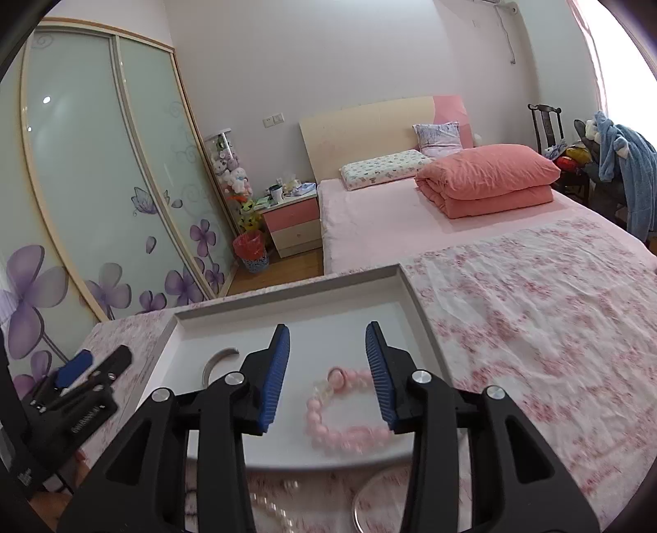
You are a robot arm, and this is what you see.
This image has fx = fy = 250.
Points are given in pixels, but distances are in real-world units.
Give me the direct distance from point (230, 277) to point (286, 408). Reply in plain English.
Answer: ~2004 millimeters
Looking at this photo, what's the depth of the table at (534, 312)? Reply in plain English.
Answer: It's about 201 millimeters away.
